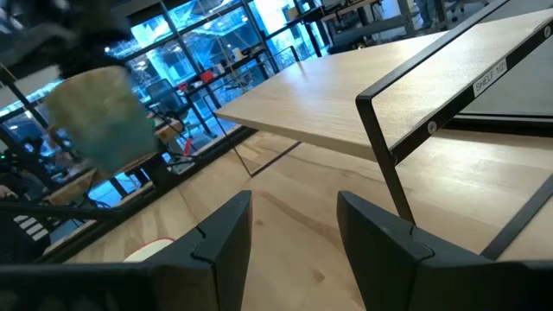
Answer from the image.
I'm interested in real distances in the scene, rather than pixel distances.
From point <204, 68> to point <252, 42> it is 2.7 ft.
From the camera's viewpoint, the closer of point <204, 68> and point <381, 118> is point <381, 118>.
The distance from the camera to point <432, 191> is 1.0 ft.
